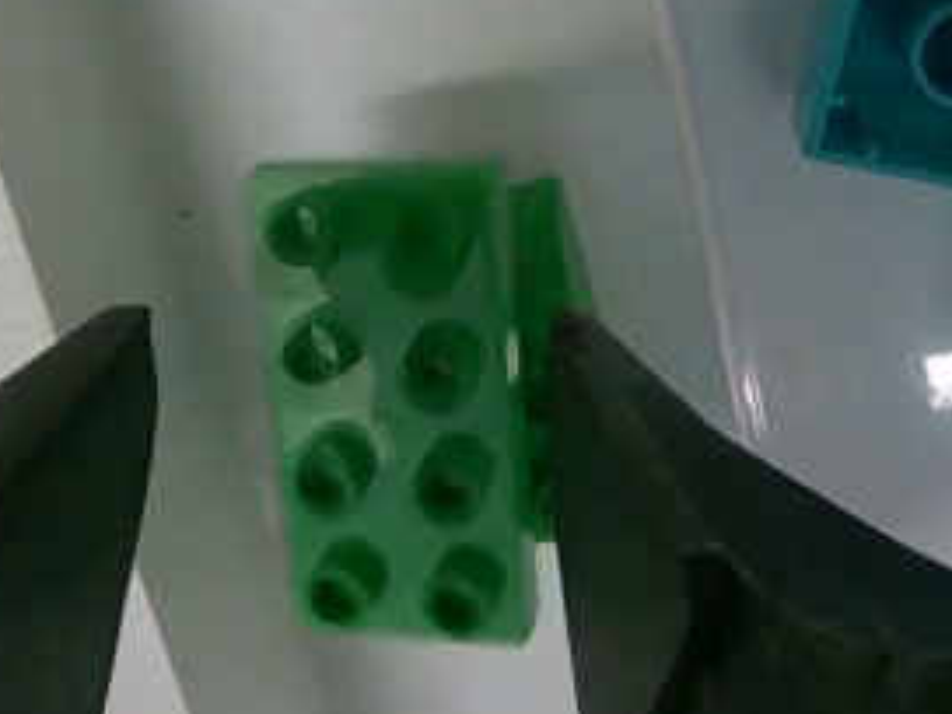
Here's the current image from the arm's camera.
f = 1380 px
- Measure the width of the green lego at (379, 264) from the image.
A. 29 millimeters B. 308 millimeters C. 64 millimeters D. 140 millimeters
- A
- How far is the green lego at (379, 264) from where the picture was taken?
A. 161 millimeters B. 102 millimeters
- A
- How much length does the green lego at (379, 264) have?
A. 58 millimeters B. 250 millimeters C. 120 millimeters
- A
